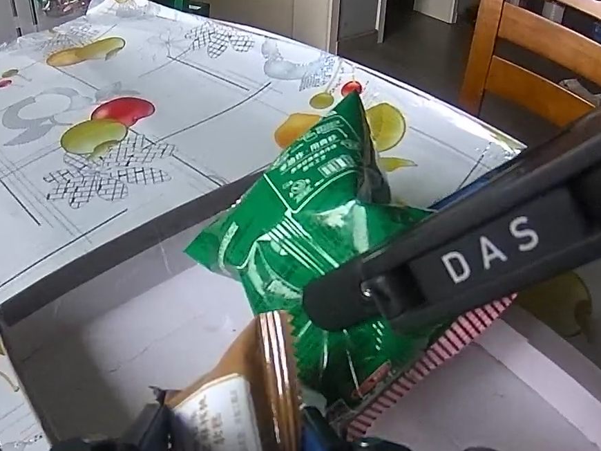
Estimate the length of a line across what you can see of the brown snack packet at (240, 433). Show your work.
Actual size ≈ 3.5 cm
Edge pixels: (172, 441), (300, 427)
Apparent size = √((300 − 172)² + (441 − 427)²) = 129 px
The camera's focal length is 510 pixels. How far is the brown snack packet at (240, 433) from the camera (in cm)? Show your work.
Depth = focal length × actual size / apparent size = 510 × 3.5 / 129 = 13.8 cm
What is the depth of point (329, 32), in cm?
219.4
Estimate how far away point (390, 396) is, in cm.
17.1
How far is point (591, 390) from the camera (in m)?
0.185
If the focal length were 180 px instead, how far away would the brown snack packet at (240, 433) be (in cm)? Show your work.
Depth = focal length × actual size / apparent size = 180 × 3.5 / 129 = 4.9 cm
